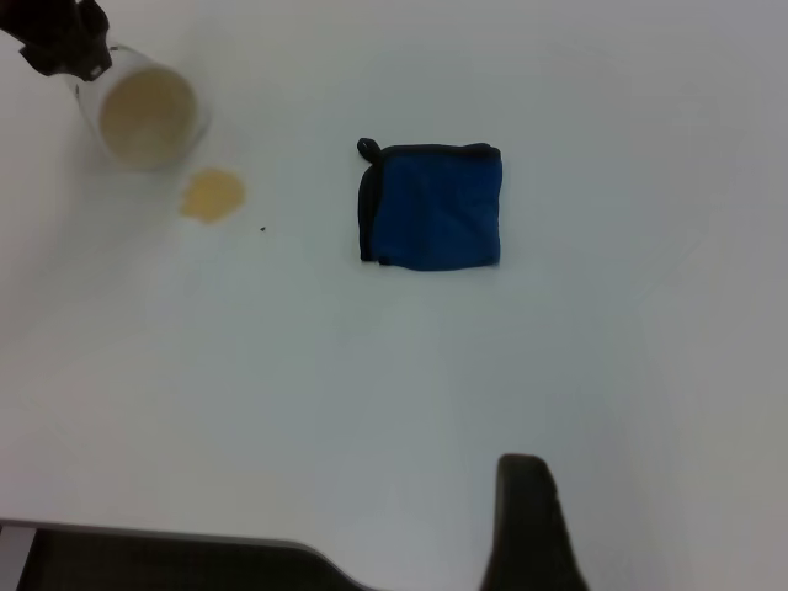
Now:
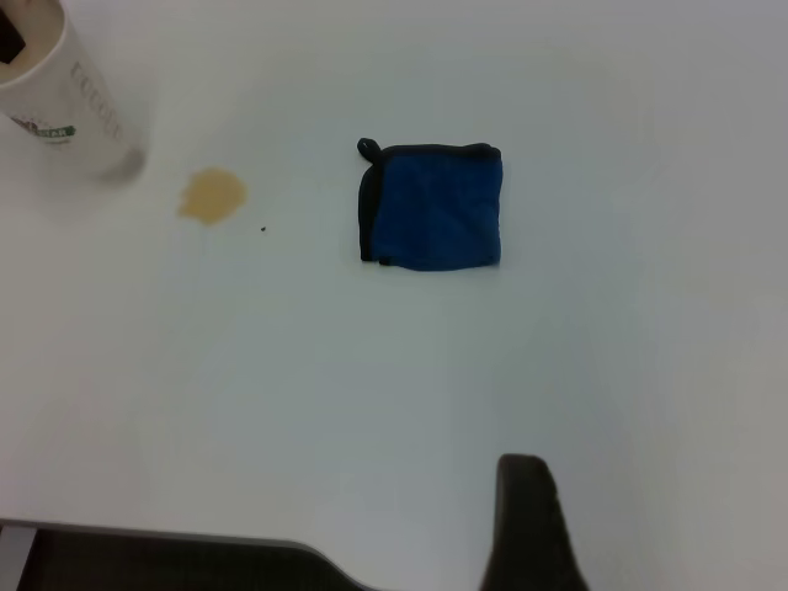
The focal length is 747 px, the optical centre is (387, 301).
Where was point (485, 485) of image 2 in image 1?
[485, 485]
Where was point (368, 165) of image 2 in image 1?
[368, 165]
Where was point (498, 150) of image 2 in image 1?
[497, 150]
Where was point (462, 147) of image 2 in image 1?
[462, 147]
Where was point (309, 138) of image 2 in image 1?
[310, 138]
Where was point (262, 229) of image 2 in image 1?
[262, 229]
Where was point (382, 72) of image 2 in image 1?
[382, 71]
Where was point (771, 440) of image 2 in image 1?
[771, 440]
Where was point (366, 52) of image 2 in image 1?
[366, 52]
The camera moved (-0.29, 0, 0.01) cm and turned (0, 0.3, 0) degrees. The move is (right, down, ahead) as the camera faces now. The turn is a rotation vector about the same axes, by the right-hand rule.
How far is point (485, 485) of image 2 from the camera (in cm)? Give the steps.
Same point in image 1: (485, 485)
Lens distortion: small
Without the rotation = (485, 485) rotated by (0, -0.3, 0) degrees = (481, 485)
Disparity in x = 481 - 485 = -4 px, too small to triangulate
Depth: about 47.6 cm
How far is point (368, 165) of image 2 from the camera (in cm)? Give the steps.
Same point in image 1: (368, 165)
Lens distortion: small
Without the rotation = (368, 165) rotated by (0, -0.3, 0) degrees = (364, 165)
Disparity in x = 364 - 368 = -4 px, too small to triangulate
Depth: about 61.7 cm
